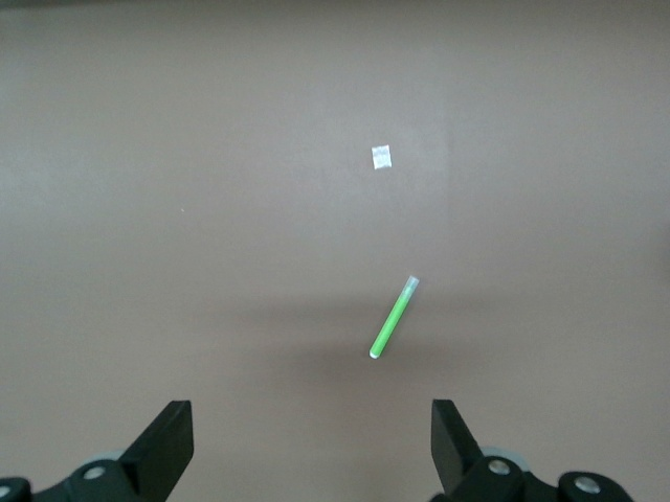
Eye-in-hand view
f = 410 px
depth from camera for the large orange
not in this picture
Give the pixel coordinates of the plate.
no plate visible
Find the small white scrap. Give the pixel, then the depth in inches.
(381, 156), 22.4 in
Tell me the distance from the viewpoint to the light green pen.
22.8 in
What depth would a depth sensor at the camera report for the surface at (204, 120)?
23.1 in
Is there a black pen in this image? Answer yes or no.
no
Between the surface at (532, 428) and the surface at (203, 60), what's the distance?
28.2 in
